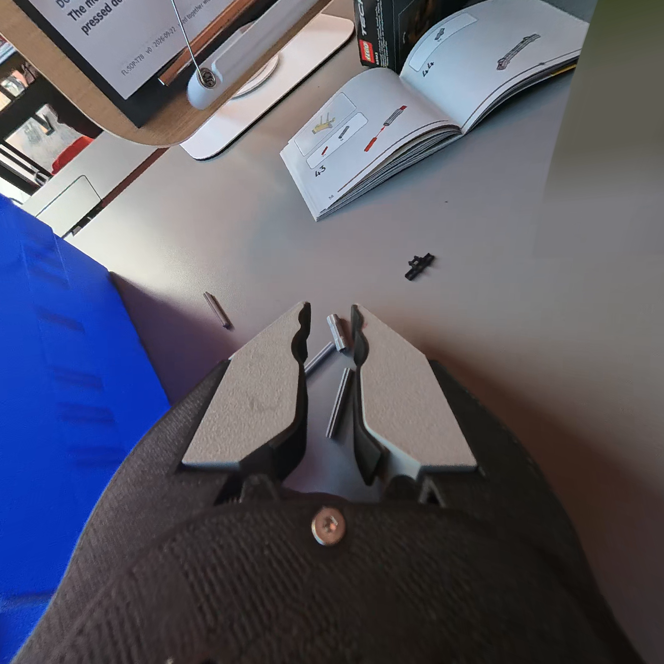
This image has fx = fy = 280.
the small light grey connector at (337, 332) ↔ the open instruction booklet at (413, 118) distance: 6.4 inches
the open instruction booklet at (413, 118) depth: 7.7 inches
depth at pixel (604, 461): 4.5 inches
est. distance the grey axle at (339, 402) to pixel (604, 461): 4.6 inches
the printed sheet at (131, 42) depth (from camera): 7.2 inches
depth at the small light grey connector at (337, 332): 6.6 inches
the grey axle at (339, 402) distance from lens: 6.1 inches
